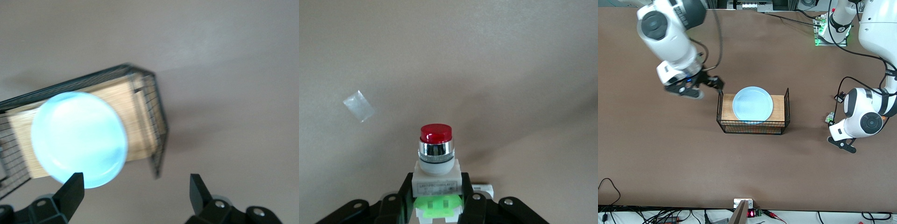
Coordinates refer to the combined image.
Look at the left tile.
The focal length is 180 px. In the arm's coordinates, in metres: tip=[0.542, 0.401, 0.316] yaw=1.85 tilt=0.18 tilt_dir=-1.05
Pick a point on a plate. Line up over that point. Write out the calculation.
Plate: at (80, 139)
Spot straight below the gripper: (166, 116)
Error right in the image ≈ -0.153 m
Error up in the image ≈ -0.020 m
Image right, in the arm's axes = (cos(yaw), sin(yaw)) = (cos(1.85), sin(1.85)) = (-0.276, 0.961)
Image up, in the arm's axes = (-sin(yaw), cos(yaw)) = (-0.961, -0.276)
Move = error right * image right + error up * image up = -0.153 * (-0.276, 0.961) + (-0.020) * (-0.961, -0.276) = (0.061, -0.142) m
New position = tip + move = (0.542, 0.401) + (0.061, -0.142) = (0.603, 0.259) m
Distance to move = sqrt(0.061^2 + (-0.142)^2) = 0.155 m
Lined up before the move (within 0.02 m)? 0.155 >= 0.02, so no
